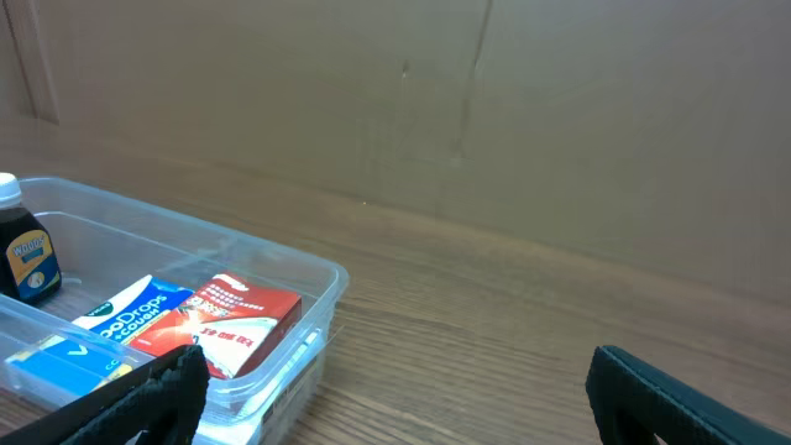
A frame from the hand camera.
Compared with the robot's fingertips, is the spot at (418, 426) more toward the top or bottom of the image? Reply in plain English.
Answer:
The spot at (418, 426) is closer to the bottom edge than the robot's fingertips.
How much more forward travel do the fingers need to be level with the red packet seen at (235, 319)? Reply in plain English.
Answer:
Counting only the direction the gripper points, the red packet seen at (235, 319) is ahead of the jaw tips by 141 mm.
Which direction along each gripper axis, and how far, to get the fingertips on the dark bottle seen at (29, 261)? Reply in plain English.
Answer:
The TCP reaches the dark bottle seen at (29, 261) after a tool-frame translation of 318 mm left, 105 mm down and 226 mm forward.
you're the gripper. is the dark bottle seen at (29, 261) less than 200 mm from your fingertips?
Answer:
no
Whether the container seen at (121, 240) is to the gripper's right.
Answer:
no
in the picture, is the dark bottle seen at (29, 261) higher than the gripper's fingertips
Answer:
Yes.
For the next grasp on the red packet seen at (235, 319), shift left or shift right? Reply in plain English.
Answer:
To reach the red packet seen at (235, 319), the hand has to go left.
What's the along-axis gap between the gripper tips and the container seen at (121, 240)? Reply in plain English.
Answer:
To be level with the container seen at (121, 240), the gripper must still advance 253 mm.
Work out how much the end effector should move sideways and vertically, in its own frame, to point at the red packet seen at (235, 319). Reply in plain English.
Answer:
Aligning the claw with the red packet seen at (235, 319) in the end effector's frame takes 104 mm left and 98 mm down.
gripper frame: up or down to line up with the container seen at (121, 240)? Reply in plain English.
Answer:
In the tool frame, the vertical direction toward the container seen at (121, 240) is down.
